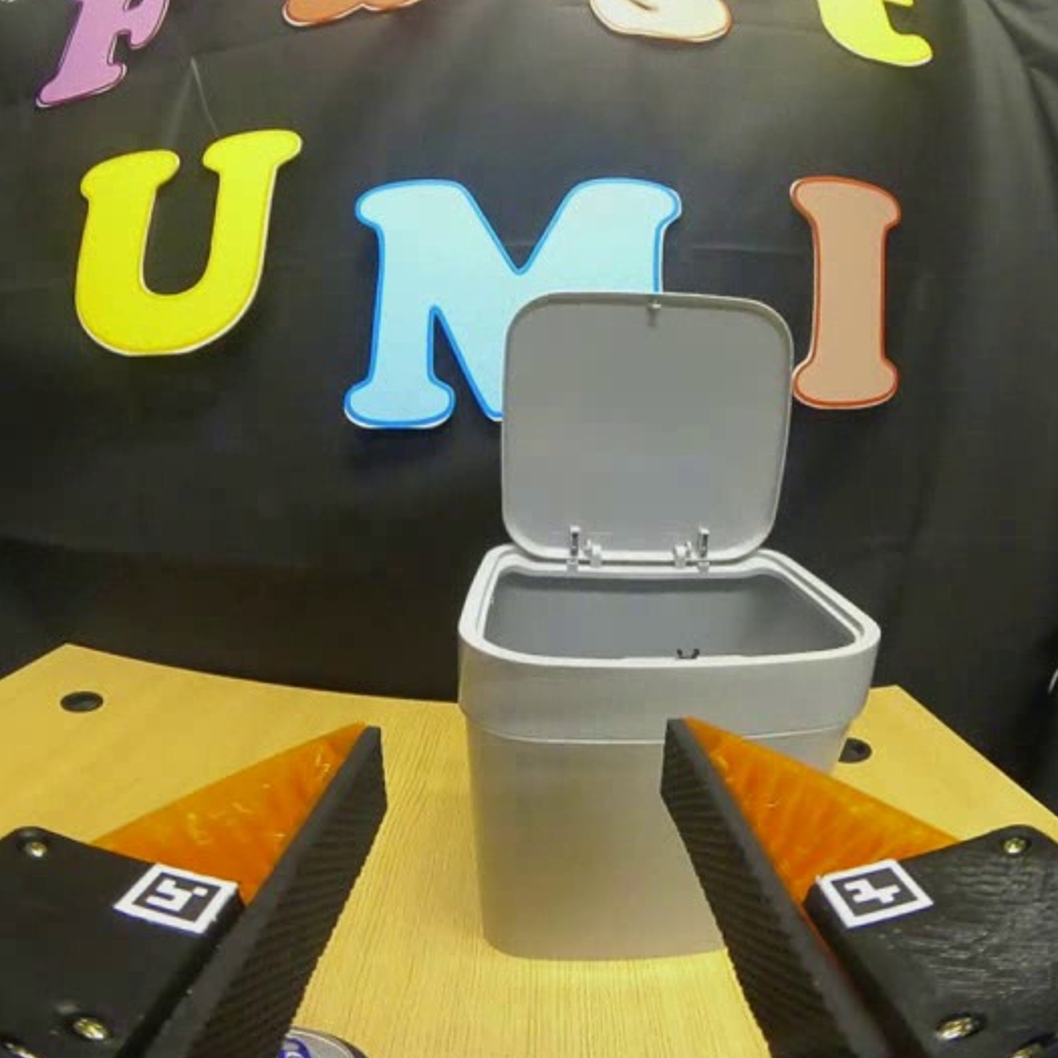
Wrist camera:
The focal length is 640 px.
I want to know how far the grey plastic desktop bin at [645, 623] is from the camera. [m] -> approx. 0.453 m
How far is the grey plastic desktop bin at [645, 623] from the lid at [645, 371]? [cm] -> approx. 20.7 cm
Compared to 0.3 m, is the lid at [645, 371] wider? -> no
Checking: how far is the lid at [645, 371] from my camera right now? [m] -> approx. 0.415 m
